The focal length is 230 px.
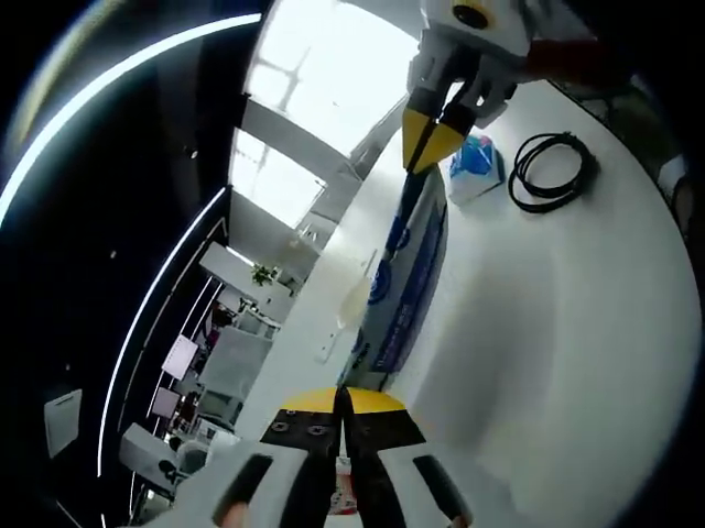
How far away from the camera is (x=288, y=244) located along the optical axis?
3.023 m

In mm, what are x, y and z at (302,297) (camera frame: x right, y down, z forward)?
(-194, 77, 973)

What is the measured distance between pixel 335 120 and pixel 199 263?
478.6 cm

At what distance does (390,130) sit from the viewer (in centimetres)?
213.1

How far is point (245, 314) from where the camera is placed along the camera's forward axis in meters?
2.525

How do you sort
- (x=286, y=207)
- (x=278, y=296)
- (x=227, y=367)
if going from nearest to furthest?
(x=227, y=367)
(x=278, y=296)
(x=286, y=207)

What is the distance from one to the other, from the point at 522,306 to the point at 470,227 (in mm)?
162

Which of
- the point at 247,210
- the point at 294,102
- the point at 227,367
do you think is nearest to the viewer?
the point at 227,367

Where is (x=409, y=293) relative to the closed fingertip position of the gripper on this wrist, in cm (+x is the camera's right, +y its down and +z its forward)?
(4.5, -4.1, 3.5)

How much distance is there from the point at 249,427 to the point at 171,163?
3.186 metres

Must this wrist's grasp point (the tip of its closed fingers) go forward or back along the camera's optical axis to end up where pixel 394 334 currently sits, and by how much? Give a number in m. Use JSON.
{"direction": "forward", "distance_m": 0.026}

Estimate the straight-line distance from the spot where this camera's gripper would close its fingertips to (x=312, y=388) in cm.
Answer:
35.9

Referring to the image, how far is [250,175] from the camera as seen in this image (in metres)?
3.825

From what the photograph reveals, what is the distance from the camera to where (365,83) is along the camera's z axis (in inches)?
69.53

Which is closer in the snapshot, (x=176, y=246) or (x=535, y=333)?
(x=535, y=333)

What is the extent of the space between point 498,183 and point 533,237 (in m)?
0.135

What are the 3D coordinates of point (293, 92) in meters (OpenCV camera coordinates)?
(-0.664, -2.270, 2.106)

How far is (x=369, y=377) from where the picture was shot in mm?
137

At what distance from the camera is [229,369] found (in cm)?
119.0

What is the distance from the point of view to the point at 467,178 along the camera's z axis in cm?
29.7

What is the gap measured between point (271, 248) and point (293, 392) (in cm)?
550.0

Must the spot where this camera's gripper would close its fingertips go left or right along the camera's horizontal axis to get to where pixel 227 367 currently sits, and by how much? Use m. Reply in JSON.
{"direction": "left", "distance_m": 0.717}

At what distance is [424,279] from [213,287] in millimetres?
6347

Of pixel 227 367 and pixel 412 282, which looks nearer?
pixel 412 282

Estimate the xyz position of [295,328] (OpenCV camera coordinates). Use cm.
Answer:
(-18.6, 17.3, 80.2)

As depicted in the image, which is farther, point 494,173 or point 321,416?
point 494,173

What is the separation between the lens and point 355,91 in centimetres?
190.1
